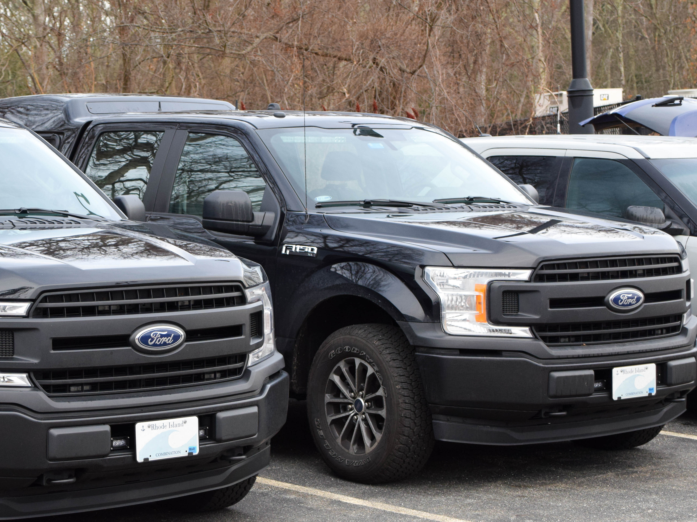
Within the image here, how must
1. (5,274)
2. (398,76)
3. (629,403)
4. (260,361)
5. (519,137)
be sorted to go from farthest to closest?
(398,76) → (519,137) → (629,403) → (260,361) → (5,274)

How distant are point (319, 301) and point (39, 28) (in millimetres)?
13117

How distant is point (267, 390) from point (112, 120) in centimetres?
360

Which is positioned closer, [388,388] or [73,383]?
[73,383]

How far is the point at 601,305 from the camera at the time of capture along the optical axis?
556cm

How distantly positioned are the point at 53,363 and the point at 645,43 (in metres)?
55.3

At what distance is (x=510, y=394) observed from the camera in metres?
5.29

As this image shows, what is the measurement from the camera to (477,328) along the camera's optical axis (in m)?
5.35

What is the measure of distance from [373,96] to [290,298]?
1068cm

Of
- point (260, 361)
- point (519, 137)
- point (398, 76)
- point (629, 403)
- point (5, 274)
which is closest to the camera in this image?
point (5, 274)

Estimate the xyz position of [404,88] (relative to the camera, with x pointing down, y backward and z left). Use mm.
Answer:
(-2629, -16304, -846)

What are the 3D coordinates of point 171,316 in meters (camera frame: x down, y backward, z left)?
(0.22, -4.21, 0.70)

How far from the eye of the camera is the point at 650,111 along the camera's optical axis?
12699 mm

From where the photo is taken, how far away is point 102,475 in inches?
160

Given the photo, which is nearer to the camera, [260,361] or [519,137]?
[260,361]

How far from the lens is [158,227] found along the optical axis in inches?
218

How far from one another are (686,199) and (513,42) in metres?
10.3

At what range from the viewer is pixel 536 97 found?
17.6 m

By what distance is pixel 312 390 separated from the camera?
19.6 ft

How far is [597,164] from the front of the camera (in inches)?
309

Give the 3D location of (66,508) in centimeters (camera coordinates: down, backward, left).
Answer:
(95, -405, 108)

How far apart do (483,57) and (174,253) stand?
1277cm

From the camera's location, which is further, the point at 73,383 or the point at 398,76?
the point at 398,76
